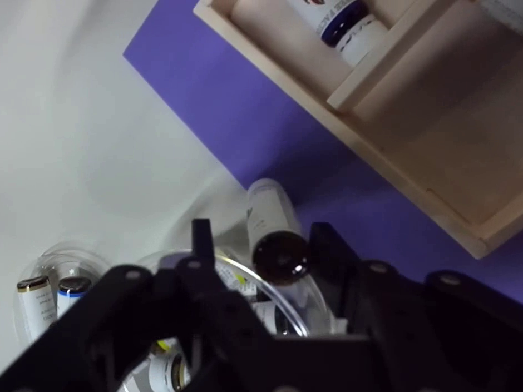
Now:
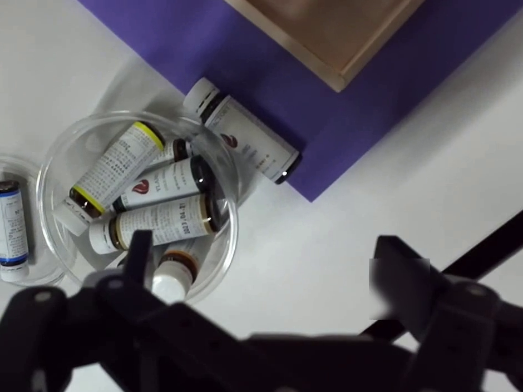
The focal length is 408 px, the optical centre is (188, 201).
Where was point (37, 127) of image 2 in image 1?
[117, 228]
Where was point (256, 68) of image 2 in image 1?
[365, 204]
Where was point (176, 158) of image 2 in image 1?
[259, 297]
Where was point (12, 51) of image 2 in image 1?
[105, 153]
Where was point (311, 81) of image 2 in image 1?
[436, 230]
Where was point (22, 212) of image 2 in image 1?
hidden
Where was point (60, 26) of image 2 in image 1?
[154, 135]
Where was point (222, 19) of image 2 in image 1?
[328, 147]
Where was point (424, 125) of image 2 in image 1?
out of view
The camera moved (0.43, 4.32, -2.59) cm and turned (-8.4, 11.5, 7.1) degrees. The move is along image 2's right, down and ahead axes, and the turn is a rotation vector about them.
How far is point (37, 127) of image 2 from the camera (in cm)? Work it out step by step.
Match in image 1: (117, 228)
Lens distortion: small
Corrected for the turn = (117, 228) rotated by (8.4, -11.5, -7.1) degrees = (29, 182)
Parallax in y = 182 - 127 = 55 px
Pixels from centre = 182 - 201 = -19 px
Depth = (focal length * move down - pixels from centre * move ahead) / parallax = (408 * 4.32 - (-19) * (-2.59)) / 55 = (1762.56 - 49.21) / 55 = 1713.35 / 55 = 31.2 cm
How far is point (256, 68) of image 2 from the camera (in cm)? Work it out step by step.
Match in image 1: (365, 204)
Lens distortion: small
Corrected for the turn = (365, 204) rotated by (8.4, -11.5, -7.1) degrees = (272, 129)
Parallax in y = 129 - 68 = 61 px
Pixels from centre = 129 - 201 = -72 px
Depth = (focal length * move down - pixels from centre * move ahead) / parallax = (408 * 4.32 - (-72) * (-2.59)) / 61 = (1762.56 - 186.48) / 61 = 1576.08 / 61 = 25.8 cm
